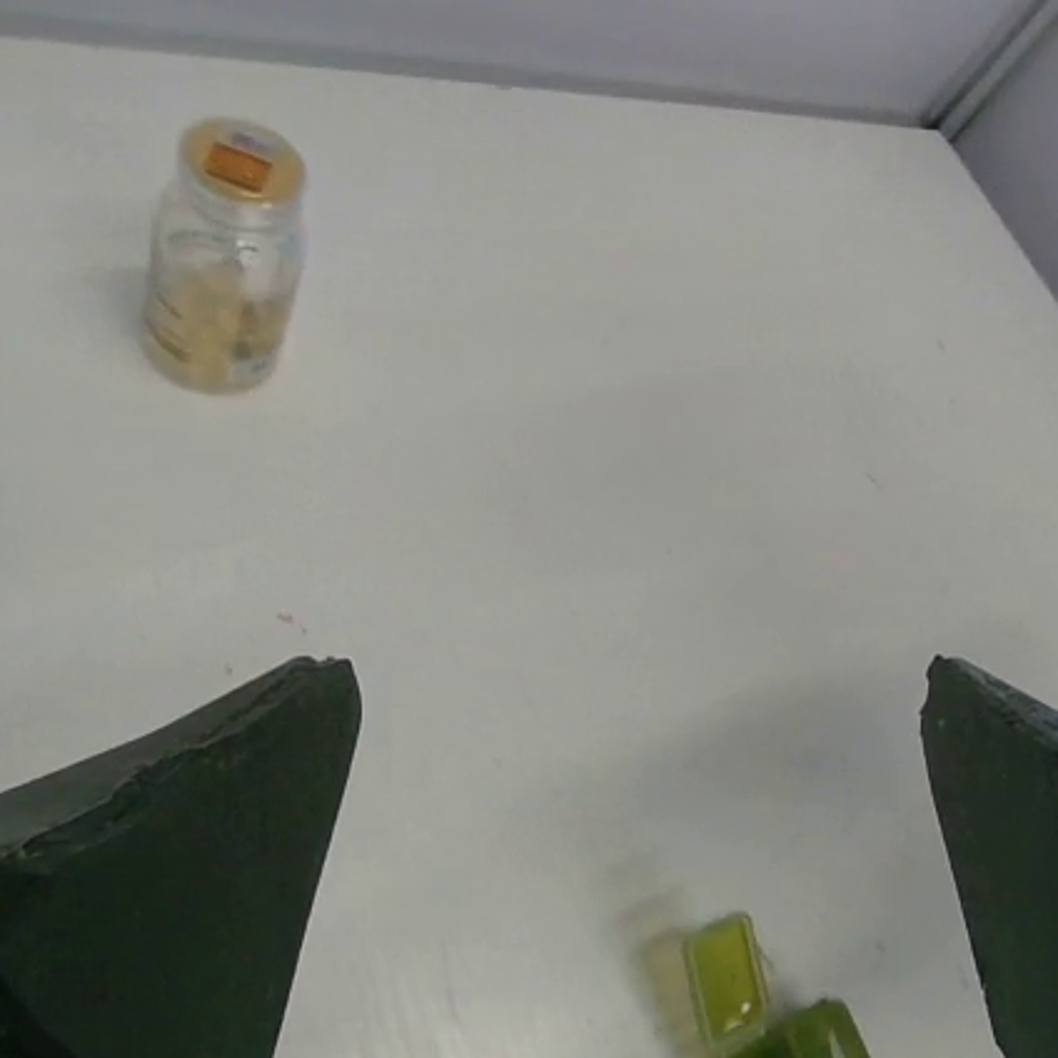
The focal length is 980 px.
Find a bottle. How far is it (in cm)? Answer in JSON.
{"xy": [228, 230], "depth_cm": 31.9}
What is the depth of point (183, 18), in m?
0.476
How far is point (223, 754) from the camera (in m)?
0.105
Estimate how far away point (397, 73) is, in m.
0.555
